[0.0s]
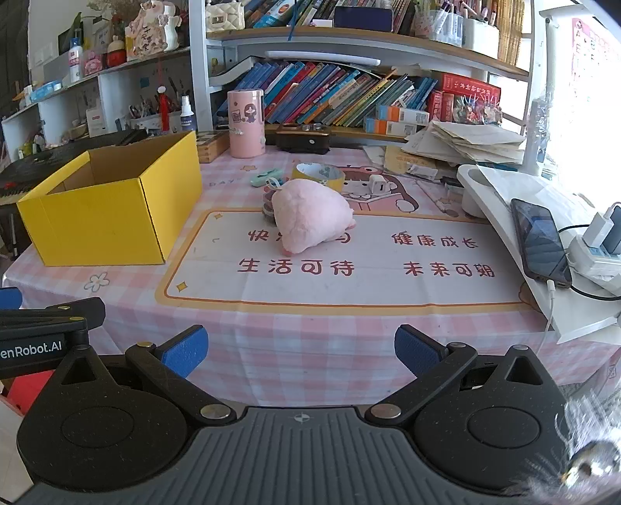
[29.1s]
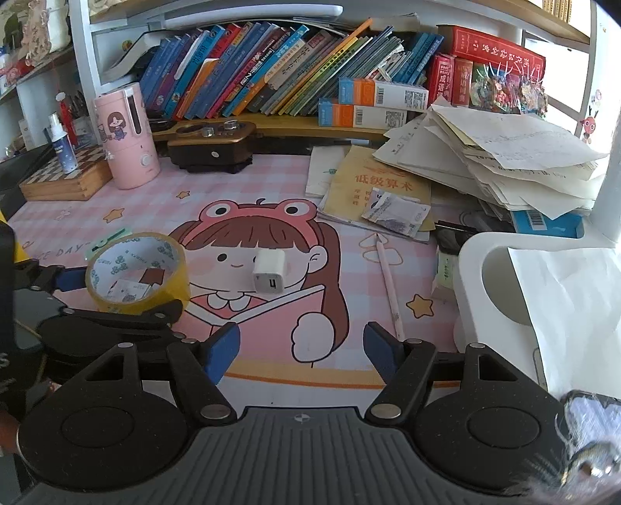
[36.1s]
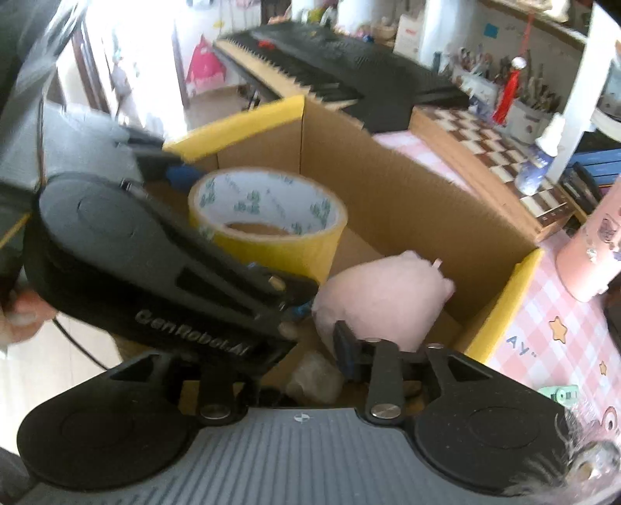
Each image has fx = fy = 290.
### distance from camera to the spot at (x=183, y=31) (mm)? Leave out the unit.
1574

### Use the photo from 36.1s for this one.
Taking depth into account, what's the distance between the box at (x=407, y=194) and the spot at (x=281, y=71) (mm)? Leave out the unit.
533

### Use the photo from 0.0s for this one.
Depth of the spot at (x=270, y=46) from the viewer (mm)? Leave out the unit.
754

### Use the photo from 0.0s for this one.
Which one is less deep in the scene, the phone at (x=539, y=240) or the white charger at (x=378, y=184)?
phone

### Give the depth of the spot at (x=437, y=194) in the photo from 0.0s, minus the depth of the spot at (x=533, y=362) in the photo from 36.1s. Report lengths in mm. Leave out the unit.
299

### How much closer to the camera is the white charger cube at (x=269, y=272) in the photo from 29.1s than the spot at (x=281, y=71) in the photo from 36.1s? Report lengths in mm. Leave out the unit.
333

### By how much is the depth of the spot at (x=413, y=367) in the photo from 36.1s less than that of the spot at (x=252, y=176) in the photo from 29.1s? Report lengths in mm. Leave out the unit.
315

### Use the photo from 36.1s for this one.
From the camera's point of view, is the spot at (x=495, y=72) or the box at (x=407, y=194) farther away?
spot at (x=495, y=72)

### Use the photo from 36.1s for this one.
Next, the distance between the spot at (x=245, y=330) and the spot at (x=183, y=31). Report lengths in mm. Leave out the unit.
2452

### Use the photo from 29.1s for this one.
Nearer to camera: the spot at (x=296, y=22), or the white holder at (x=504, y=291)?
white holder at (x=504, y=291)

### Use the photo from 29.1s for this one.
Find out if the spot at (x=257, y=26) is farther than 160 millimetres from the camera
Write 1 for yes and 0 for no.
1

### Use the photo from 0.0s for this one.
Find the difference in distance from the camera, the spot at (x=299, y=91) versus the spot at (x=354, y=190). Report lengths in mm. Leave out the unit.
209

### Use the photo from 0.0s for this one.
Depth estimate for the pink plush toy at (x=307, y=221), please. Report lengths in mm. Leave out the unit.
305

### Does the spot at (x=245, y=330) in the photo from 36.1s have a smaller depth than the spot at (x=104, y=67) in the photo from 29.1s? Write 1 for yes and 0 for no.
1

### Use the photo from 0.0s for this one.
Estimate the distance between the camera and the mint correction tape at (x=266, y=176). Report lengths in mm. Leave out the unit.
513

